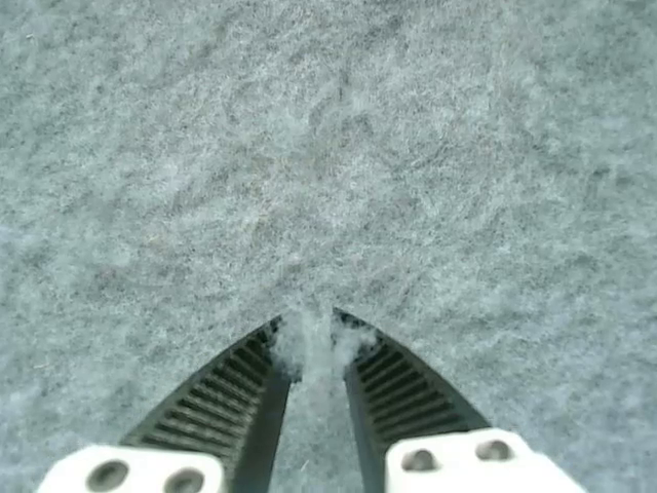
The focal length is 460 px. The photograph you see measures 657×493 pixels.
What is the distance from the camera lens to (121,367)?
156mm

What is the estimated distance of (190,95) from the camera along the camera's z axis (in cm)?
17.4

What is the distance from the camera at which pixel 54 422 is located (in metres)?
0.155

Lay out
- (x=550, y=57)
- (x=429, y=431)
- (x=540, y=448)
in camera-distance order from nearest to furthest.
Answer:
(x=429, y=431), (x=540, y=448), (x=550, y=57)

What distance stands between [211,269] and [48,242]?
6.4 centimetres

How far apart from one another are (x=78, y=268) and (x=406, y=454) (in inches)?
5.45

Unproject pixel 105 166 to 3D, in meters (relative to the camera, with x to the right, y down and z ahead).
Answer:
(-0.083, -0.030, 0.173)

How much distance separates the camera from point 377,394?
10.0cm

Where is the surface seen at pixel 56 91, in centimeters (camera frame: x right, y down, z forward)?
(-10.8, -6.1, 18.3)

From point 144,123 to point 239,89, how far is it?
0.038 meters

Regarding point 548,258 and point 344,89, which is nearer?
point 548,258

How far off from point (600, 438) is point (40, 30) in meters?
0.251

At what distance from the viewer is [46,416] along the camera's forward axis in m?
0.156

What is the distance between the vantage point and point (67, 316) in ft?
0.534

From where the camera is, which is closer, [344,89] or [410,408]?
[410,408]

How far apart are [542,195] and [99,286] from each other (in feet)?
0.500

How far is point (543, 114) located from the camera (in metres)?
0.153

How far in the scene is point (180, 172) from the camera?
168mm

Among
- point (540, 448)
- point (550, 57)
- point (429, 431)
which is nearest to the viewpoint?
point (429, 431)

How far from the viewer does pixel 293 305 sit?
0.498 feet

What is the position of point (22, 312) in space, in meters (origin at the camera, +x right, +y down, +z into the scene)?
(-0.109, 0.023, 0.166)

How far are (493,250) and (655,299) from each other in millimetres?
48

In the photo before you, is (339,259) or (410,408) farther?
(339,259)
